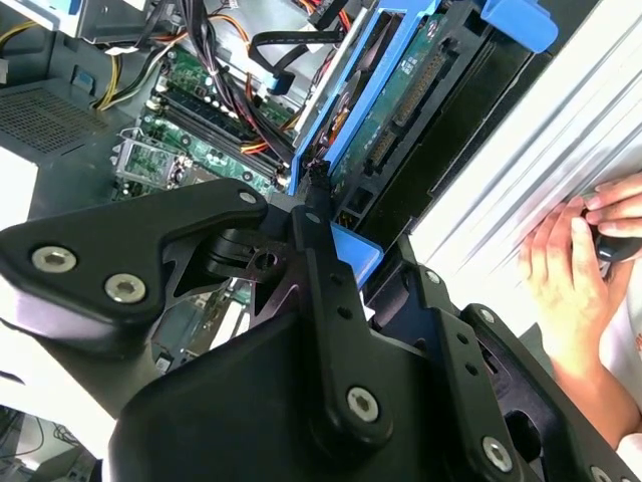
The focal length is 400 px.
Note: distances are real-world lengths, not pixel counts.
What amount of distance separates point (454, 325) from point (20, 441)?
2.770 metres

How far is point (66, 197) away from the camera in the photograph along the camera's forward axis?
14.66 inches

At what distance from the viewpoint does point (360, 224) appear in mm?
137

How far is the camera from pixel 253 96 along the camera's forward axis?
358 millimetres

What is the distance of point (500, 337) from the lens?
0.108 meters

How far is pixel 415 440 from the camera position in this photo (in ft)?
0.229

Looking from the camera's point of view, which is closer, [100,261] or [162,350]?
[100,261]

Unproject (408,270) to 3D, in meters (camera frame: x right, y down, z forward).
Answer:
(0.029, 0.010, 0.130)

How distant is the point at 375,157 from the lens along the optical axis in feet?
0.418

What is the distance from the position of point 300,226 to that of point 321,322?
1.52 inches

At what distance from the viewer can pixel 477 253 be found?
47.5 centimetres

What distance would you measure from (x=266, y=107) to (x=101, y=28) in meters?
0.163

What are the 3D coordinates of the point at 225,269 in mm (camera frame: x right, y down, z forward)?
(-26, 8, 108)

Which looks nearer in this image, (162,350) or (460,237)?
(162,350)

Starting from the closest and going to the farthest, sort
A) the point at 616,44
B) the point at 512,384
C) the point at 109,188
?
1. the point at 512,384
2. the point at 616,44
3. the point at 109,188

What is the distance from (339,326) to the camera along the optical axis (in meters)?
0.078

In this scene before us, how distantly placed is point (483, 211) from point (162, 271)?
1.422 feet

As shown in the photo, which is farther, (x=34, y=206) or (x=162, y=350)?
(x=162, y=350)

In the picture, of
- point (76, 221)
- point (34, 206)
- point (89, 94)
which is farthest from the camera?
point (89, 94)

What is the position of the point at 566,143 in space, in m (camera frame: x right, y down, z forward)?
(0.253, -0.098, 0.403)

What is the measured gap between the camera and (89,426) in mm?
61

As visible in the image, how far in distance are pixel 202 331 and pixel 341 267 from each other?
0.398 metres

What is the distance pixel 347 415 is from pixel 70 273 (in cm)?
4.9
